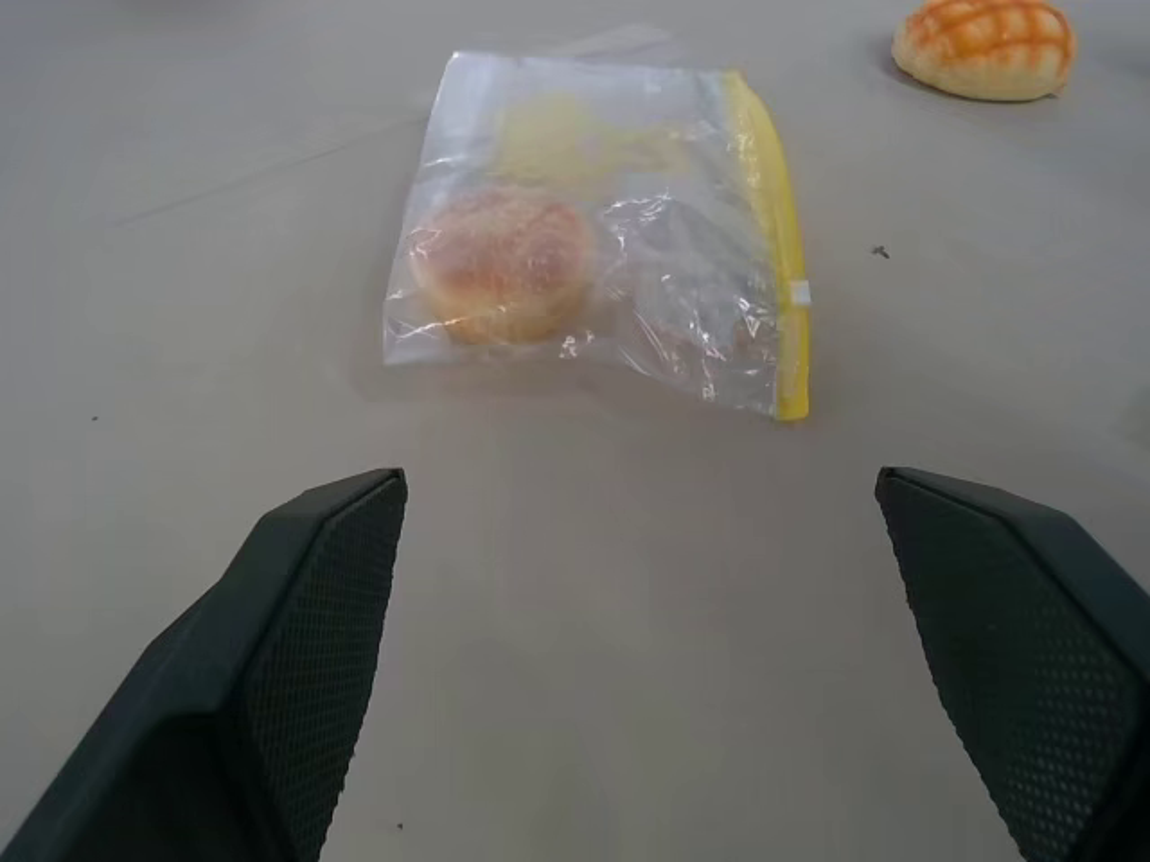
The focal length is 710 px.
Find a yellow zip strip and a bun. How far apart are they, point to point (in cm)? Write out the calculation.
Yellow zip strip: at (757, 139), depth: about 25.7 cm
Bun: at (500, 261), depth: about 21.6 cm
Difference in the image plane: about 10.5 cm
Depth difference = 25.7 - 21.6 = 4.1 cm
Distance = sqrt(difference in the image plane^2 + depth difference^2) = sqrt(10.5^2 + 4.1^2) = 11.3 cm
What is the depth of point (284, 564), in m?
0.068
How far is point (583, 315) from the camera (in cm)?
21.3
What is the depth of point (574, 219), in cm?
22.6
